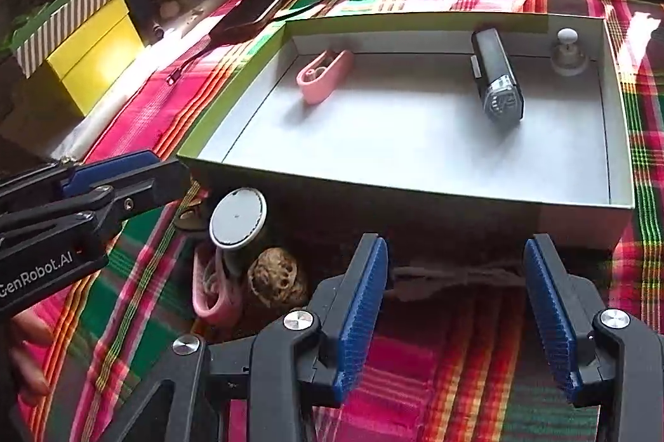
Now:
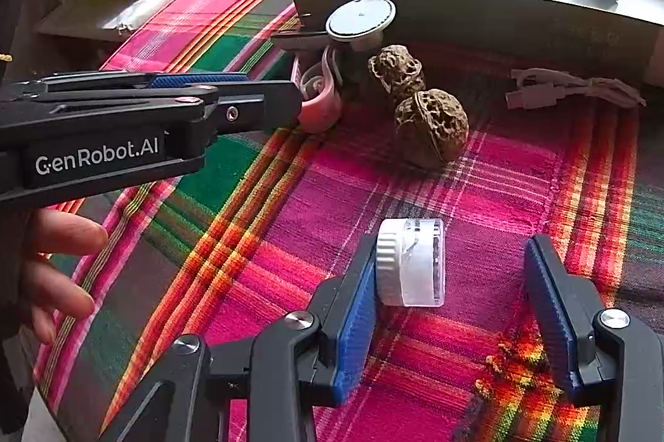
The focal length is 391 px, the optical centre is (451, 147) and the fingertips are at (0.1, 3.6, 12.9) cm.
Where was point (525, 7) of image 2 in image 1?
[391, 197]
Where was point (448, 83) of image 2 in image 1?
[331, 266]
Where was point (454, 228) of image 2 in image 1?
[341, 430]
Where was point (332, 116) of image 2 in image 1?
[233, 316]
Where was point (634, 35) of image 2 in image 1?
[513, 214]
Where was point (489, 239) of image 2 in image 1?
[370, 441]
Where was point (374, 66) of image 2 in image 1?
[252, 281]
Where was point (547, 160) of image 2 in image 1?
[425, 361]
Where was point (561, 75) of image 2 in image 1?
[433, 272]
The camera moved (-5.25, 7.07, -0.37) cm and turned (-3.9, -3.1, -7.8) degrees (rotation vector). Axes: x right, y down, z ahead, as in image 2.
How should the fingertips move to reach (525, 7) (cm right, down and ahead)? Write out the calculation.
Same point in image 1: (391, 197)
Lens distortion: small
Corrected for the turn = (391, 197) rotated by (3.9, 3.1, 7.8) degrees = (408, 163)
Disparity in y = 163 - 7 = 156 px
Pixels from centre = 163 - 147 = 16 px
Depth = (focal length · move down - pixels from centre · move ahead) / disparity = (391 · 7.07 - 16 · (-0.37)) / 156 = (2764.37 - (-5.92)) / 156 = 2770.29 / 156 = 17.8 cm
Right of the camera ≈ 3.6 cm
Down from the camera ≈ -6.8 cm
Offset = (right, down, depth) - fingertips = (3.6, -6.8, 17.8) - (0.1, 3.6, 12.9) = (3.5, -10.4, 4.9) cm
Would closing now pinch that exact spot? no
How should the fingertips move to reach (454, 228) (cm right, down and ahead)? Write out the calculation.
Same point in image 1: (341, 430)
Lens distortion: too large to triangulate
Estimated depth ≈ 13.6 cm
Right of the camera = (x - centre x) · depth / focal length = (454 - 451) · 13.6 / 391 = 0.1 cm
Down from the camera = (y - centre y) · depth / focal length = (228 - 147) · 13.6 / 391 = 2.8 cm
Offset = (right, down, depth) - fingertips = (0.1, 2.8, 13.6) - (0.1, 3.6, 12.9) = (0.0, -0.8, 0.7) cm
Would closing now pinch that exact spot? maybe
